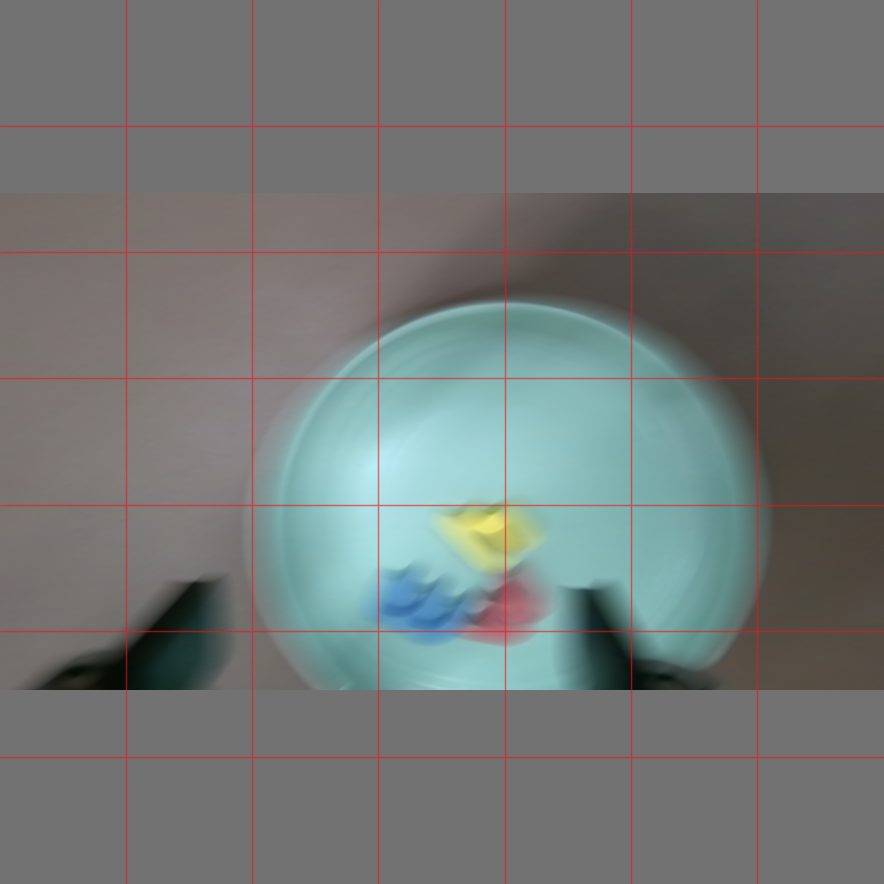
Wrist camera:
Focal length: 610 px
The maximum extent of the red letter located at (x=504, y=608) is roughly 3.2 cm.
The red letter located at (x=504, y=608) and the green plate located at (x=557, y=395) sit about 9.9 cm from each other.
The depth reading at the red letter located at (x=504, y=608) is 26.8 cm.
